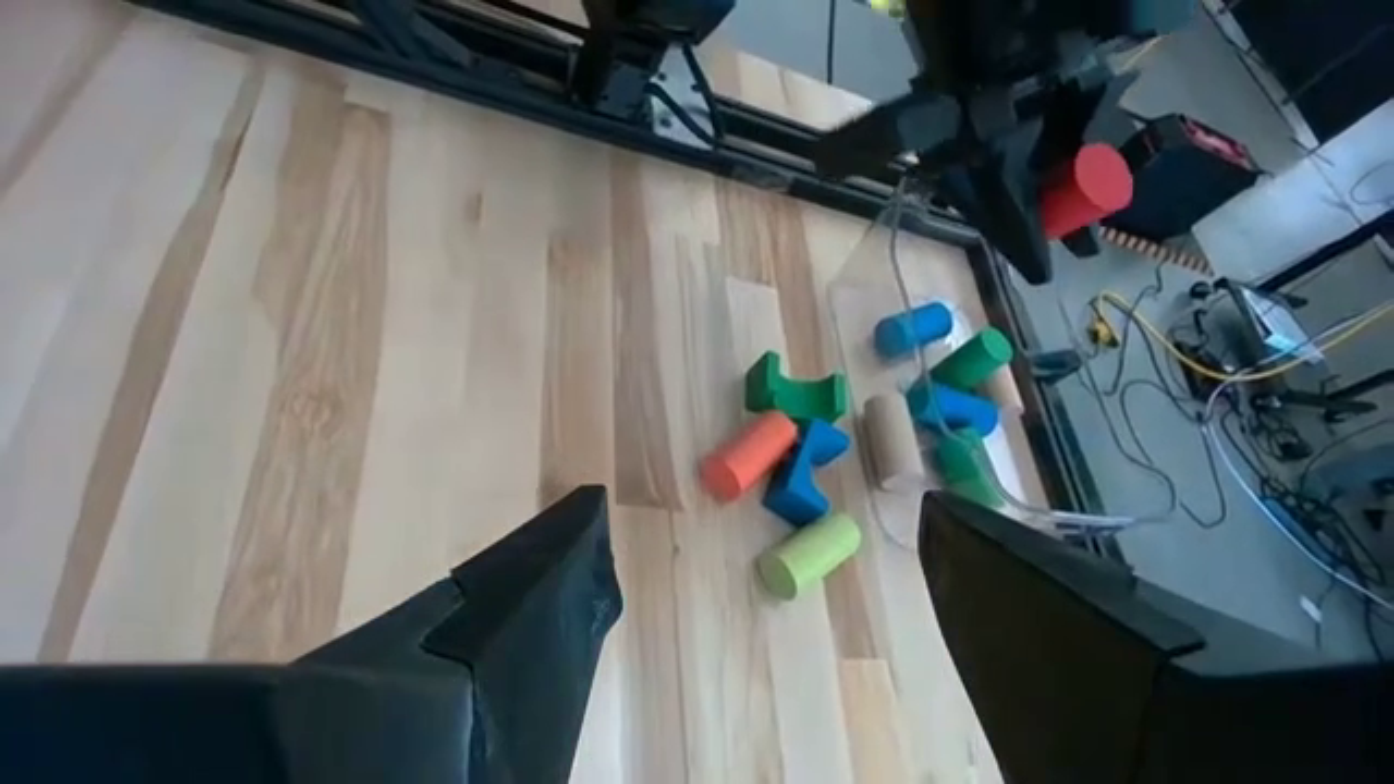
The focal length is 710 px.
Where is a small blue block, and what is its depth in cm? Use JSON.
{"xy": [796, 499], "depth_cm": 42.1}
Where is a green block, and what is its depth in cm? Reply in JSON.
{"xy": [806, 399], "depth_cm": 47.2}
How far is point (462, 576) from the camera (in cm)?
7.5
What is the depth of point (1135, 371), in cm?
245.0
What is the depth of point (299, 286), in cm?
37.5
